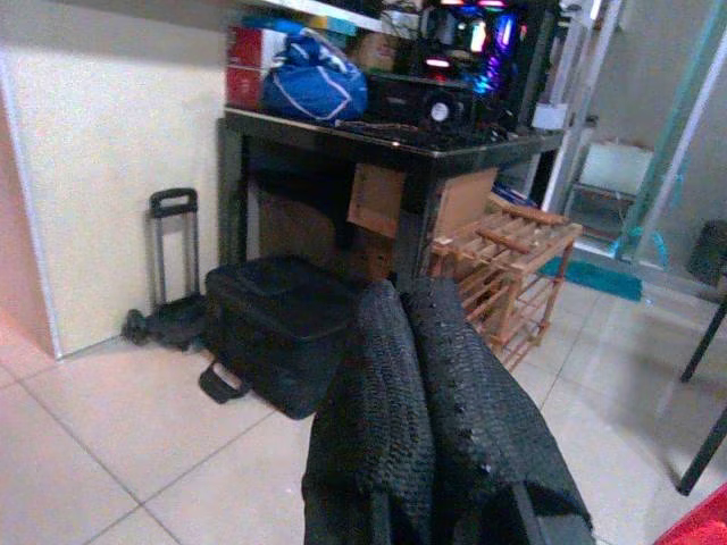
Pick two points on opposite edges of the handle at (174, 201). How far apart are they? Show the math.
Physical size ≈ 13.5 cm
Opposite edges: (150, 206), (196, 197)
Size in pixels = sqrt((196 - 150)^2 + (206 - 197)^2) = 47 px
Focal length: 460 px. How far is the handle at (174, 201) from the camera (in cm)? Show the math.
Depth = focal length * physical size / size in pixels = 460 * 13.5 / 47 = 132.1 cm
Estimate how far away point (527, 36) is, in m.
1.316
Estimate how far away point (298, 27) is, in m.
1.239
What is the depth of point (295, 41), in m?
1.192
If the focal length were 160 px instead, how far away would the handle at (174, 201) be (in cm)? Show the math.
Depth = focal length * physical size / size in pixels = 160 * 13.5 / 47 = 46.0 cm
